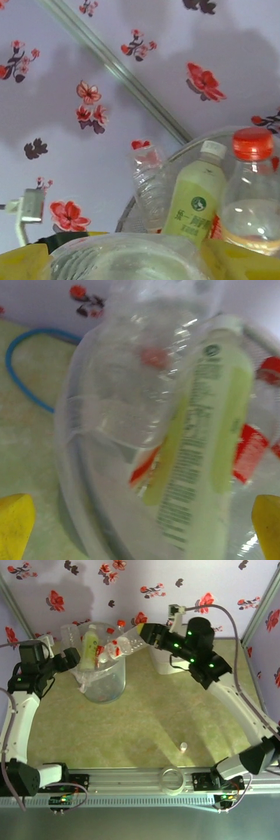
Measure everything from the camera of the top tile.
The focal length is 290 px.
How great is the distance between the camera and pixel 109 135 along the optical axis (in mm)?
793

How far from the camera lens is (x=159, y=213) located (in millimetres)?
461

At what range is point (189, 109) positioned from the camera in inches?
31.13

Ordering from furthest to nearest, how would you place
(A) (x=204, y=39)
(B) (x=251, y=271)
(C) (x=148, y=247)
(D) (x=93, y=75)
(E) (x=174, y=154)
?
(D) (x=93, y=75) → (A) (x=204, y=39) → (E) (x=174, y=154) → (C) (x=148, y=247) → (B) (x=251, y=271)

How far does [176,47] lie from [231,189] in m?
0.445

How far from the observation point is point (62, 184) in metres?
0.720

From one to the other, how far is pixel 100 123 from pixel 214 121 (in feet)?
0.977

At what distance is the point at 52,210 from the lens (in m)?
0.705

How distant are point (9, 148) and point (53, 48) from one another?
0.882 feet

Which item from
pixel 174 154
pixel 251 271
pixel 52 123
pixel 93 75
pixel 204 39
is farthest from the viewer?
pixel 93 75

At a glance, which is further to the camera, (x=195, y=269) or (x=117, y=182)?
(x=117, y=182)

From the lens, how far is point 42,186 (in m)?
0.694

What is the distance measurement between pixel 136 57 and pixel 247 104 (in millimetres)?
287

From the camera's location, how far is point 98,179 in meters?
0.771

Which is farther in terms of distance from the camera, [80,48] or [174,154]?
[80,48]

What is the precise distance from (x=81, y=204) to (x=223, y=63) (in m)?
0.471

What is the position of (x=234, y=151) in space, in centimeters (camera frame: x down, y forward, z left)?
(0.9, 24.8, -7.7)

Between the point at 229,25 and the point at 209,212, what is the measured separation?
13.32 inches

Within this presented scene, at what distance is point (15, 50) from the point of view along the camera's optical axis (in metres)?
0.670

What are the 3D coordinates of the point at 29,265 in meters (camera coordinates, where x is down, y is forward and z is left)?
(0.032, 0.073, 0.028)

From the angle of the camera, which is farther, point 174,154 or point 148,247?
point 174,154

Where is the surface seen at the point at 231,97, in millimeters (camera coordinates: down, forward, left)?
(-93, 666, -201)

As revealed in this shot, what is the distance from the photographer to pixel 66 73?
735mm
